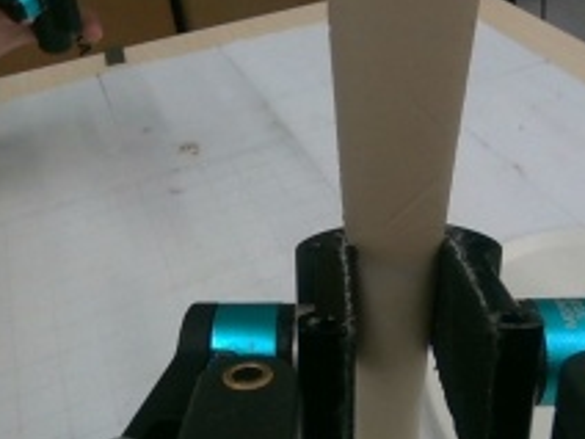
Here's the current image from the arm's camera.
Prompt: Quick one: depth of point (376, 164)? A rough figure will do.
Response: The depth is 8 centimetres.

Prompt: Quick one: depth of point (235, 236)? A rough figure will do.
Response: The depth is 40 centimetres.

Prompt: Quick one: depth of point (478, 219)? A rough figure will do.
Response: The depth is 39 centimetres.

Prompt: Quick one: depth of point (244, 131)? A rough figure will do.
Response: The depth is 50 centimetres.

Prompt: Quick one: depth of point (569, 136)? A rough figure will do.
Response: The depth is 45 centimetres.

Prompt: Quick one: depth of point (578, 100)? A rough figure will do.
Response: The depth is 49 centimetres.

